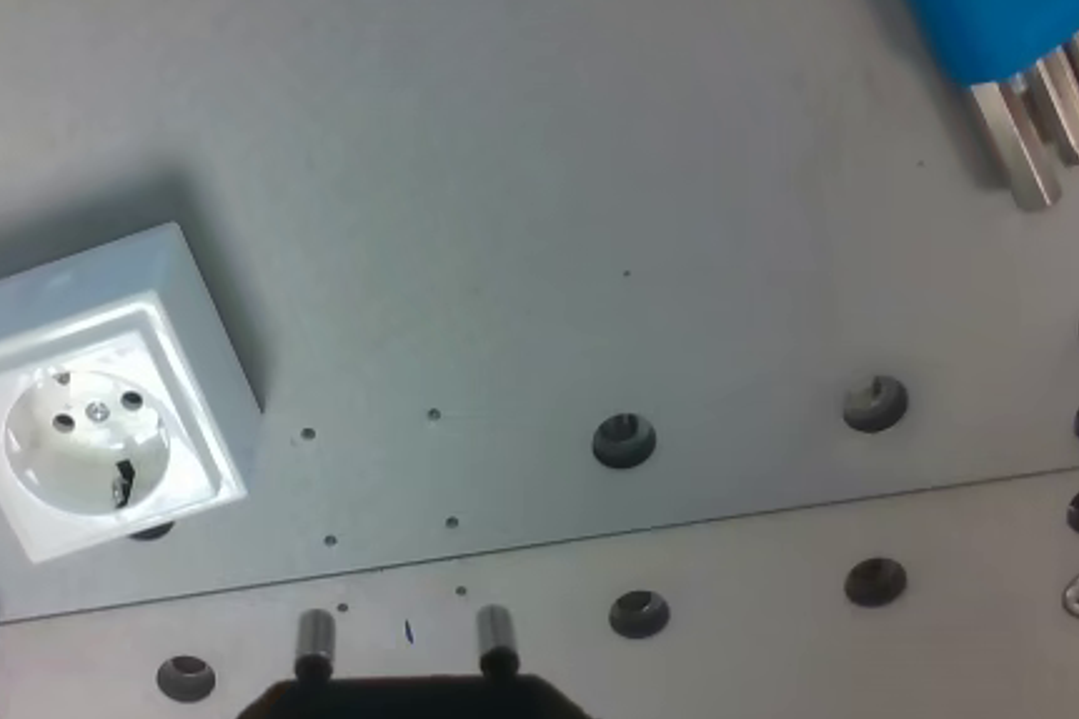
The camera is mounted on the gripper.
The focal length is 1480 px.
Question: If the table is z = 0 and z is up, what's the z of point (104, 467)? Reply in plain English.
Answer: Its height is 3.6 cm.

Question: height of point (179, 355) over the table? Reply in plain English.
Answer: It's 4.7 cm up.

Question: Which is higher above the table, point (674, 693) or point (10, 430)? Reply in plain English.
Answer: Point (10, 430) is higher.

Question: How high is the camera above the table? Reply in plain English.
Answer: It's 37.4 cm up.

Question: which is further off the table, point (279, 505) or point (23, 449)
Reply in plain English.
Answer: It's point (23, 449).

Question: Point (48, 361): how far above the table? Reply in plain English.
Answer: Its height is 5.0 cm.

